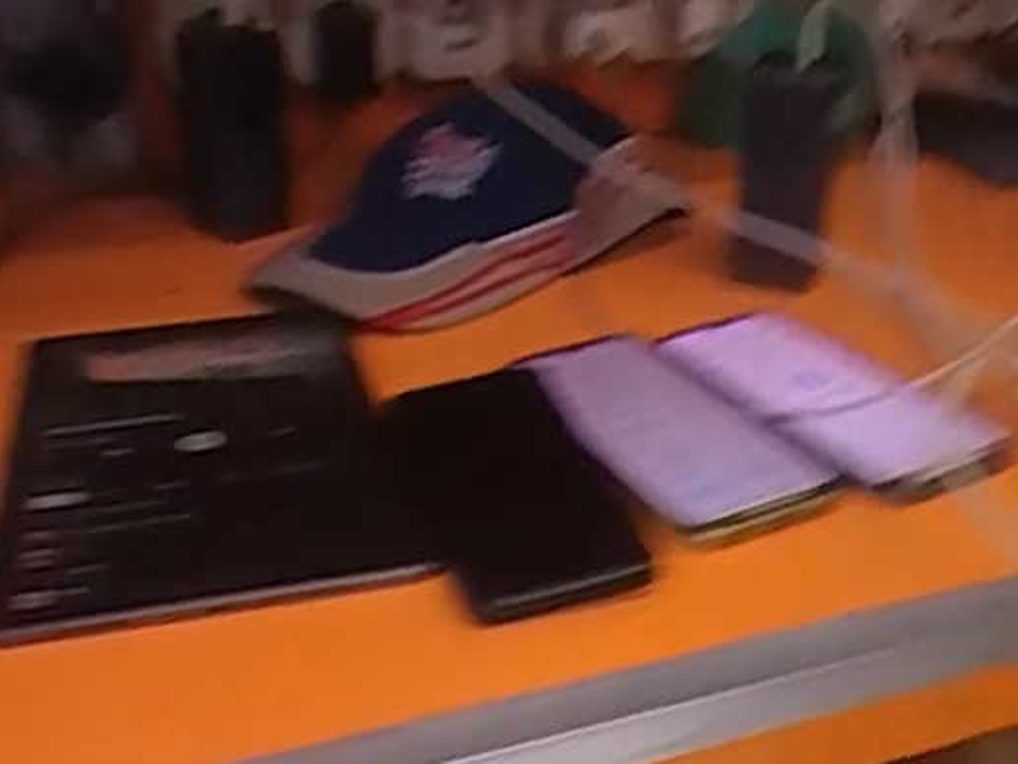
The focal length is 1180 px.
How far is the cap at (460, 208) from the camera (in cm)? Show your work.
Edge pixels: (253, 288), (601, 108)
Physical size ≈ 23.7 cm
Size in pixels = √((601 - 253)² + (288 - 108)²) = 392 px
Distance = focal length · physical size / size in pixels = 1180 · 23.7 / 392 = 71.3 cm
